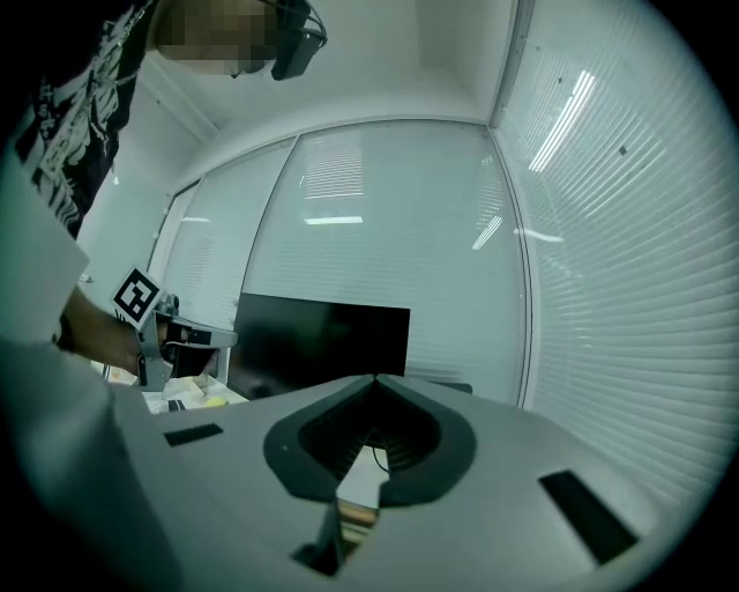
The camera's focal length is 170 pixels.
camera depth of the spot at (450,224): 25.1 in
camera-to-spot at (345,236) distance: 27.9 in
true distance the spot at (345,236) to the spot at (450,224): 17.0 in
